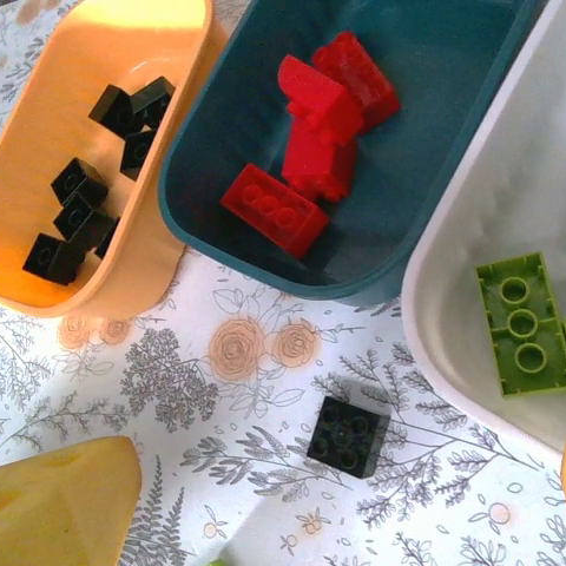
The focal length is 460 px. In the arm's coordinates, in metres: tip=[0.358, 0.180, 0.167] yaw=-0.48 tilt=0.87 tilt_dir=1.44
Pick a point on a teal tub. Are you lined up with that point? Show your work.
Teal tub: at (460, 71)
Going straight down, the gripper lands at: (464, 454)
Error right in the picture ~ 0.023 m
Error up in the picture ~ 0.223 m
Picture right, in the arm's axes = (cos(yaw), sin(yaw)) = (cos(-0.48), sin(-0.48)) = (0.887, -0.462)
Picture up, in the arm's axes = (-sin(yaw), cos(yaw)) = (0.462, 0.887)
Move = error right * picture right + error up * picture up = 0.023 * (0.887, -0.462) + 0.223 * (0.462, 0.887) = (0.123, 0.187) m
New position = tip + move = (0.358, 0.180) + (0.123, 0.187) = (0.481, 0.367) m
Length of the move = sqrt(0.123**2 + 0.187**2) = 0.224 m
Lined up (within 0.02 m)? 0.224 >= 0.02, so no
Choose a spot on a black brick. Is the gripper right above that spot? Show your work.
Black brick: at (349, 435)
Going straight down, the gripper lands at: (464, 454)
Error right in the picture ~ -0.051 m
Error up in the picture ~ 0.009 m
Picture right, in the arm's axes = (cos(yaw), sin(yaw)) = (cos(-0.48), sin(-0.48)) = (0.887, -0.462)
Picture up, in the arm's axes = (-sin(yaw), cos(yaw)) = (0.462, 0.887)
Move = error right * picture right + error up * picture up = -0.051 * (0.887, -0.462) + 0.009 * (0.462, 0.887) = (-0.041, 0.032) m
New position = tip + move = (0.358, 0.180) + (-0.041, 0.032) = (0.317, 0.212) m
Length of the move = sqrt((-0.041)**2 + 0.032**2) = 0.052 m
Lined up (within 0.02 m)? 0.052 >= 0.02, so no
